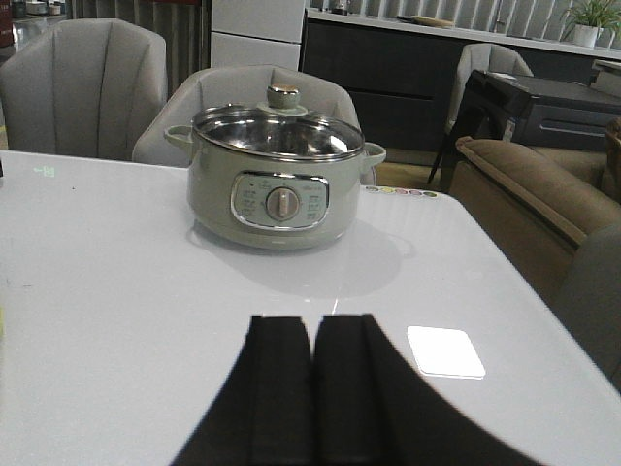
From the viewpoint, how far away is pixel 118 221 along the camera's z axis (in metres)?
0.66

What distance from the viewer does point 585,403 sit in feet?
1.51

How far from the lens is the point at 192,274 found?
1.867 feet

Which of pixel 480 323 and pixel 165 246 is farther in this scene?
pixel 165 246

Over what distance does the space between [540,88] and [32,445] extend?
1980 millimetres

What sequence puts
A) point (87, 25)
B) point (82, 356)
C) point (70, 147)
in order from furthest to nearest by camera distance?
point (70, 147) > point (87, 25) > point (82, 356)

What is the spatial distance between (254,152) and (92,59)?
1.06m

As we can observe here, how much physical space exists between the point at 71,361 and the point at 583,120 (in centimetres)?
187.2

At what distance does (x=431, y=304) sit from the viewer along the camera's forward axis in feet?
1.90

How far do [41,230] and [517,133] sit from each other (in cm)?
163.5

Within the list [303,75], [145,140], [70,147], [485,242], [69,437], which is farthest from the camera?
[70,147]

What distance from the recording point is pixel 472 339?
527 millimetres

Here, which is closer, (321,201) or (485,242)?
(321,201)

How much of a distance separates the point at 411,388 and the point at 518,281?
63.5 centimetres

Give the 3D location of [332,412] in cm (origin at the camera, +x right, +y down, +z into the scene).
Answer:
(0.4, 3.4, 8.6)

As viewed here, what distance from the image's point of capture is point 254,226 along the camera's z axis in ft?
1.93

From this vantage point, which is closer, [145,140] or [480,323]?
[480,323]

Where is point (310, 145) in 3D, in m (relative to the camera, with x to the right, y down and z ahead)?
(0.003, -0.096, 0.598)

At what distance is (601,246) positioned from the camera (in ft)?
2.59

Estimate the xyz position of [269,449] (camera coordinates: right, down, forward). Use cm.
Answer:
(-0.6, 3.5, 7.4)

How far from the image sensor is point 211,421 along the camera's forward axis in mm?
79

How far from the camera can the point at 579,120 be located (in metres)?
1.76

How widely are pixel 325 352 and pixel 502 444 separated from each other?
4.0cm
